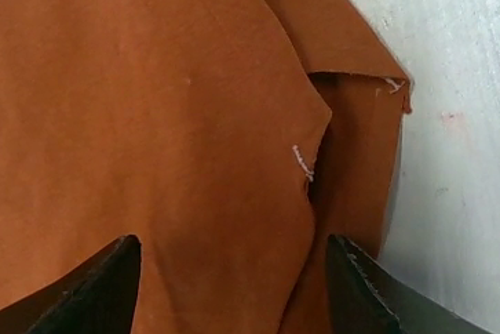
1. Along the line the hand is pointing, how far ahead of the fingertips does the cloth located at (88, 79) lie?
4.8 cm.
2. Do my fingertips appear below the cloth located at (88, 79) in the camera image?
Yes.
